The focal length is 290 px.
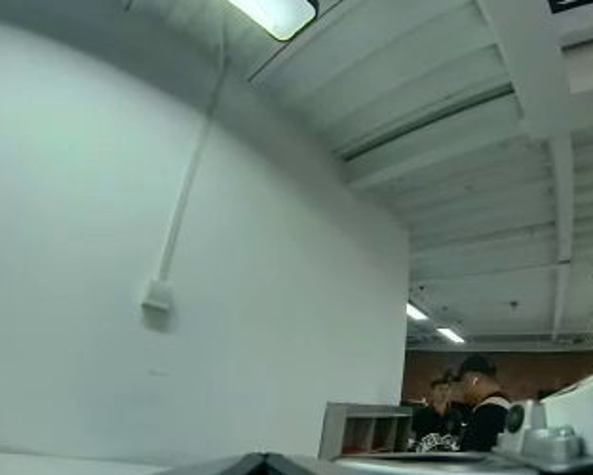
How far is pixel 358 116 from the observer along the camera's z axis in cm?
166.3

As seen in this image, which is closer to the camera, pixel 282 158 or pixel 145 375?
pixel 145 375

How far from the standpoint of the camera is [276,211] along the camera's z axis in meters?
1.382

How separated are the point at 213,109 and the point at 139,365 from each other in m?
1.124

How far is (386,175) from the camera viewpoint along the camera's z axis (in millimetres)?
1757

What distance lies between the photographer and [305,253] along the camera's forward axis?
1451mm

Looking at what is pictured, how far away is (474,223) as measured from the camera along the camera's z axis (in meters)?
2.334

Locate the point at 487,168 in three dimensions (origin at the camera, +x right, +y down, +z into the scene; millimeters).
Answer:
(1249, -508, 1800)

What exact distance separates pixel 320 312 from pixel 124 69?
4.599 feet

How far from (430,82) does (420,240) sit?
1.630 m

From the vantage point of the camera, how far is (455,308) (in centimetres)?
414.9

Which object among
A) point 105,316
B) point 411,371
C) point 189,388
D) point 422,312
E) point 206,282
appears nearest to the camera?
point 105,316

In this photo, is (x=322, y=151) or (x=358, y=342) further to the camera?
(x=322, y=151)

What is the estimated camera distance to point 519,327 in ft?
14.227

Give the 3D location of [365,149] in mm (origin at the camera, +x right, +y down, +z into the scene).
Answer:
(439, -569, 1869)

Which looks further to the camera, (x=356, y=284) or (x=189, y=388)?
(x=356, y=284)

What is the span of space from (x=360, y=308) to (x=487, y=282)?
2.457 metres

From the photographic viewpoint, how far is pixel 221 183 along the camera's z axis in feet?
3.942

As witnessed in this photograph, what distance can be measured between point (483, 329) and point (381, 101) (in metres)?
4.953

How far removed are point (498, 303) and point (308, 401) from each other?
373.4 centimetres

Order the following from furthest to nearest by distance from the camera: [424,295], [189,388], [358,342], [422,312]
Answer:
[424,295] → [422,312] → [358,342] → [189,388]

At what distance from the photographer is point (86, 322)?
0.696m

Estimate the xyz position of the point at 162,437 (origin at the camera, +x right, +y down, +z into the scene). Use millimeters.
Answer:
(-445, 651, 727)
